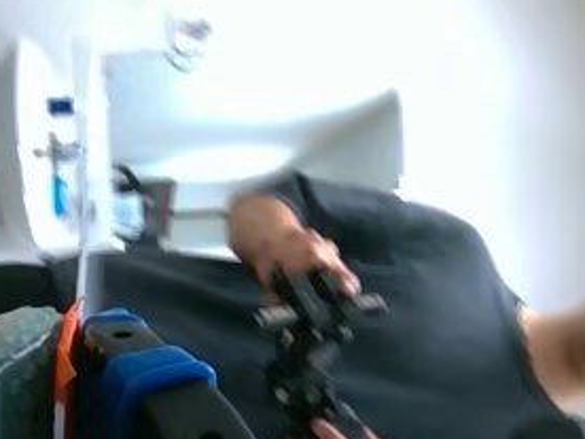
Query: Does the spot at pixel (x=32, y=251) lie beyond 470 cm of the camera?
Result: no
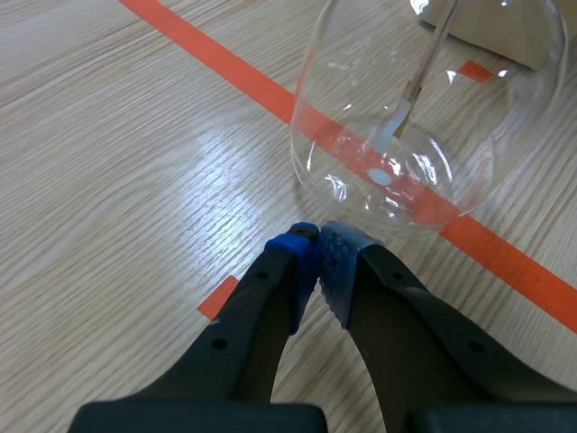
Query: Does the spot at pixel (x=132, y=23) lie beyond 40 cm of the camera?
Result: no
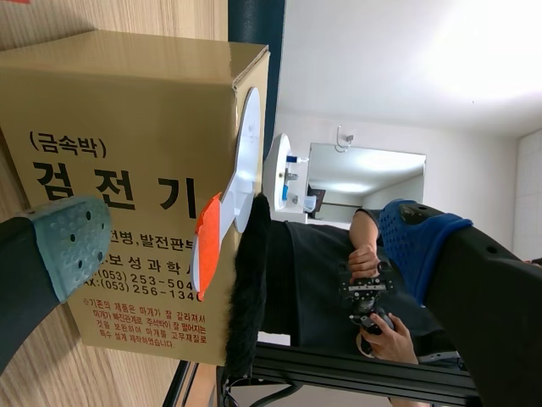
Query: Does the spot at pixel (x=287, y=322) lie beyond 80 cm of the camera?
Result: yes
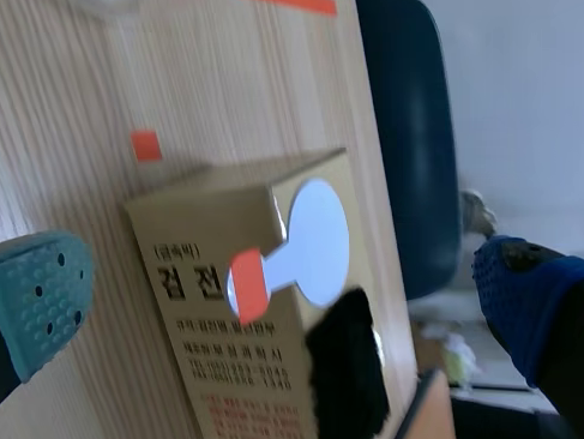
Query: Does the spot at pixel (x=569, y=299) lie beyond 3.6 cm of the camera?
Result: yes
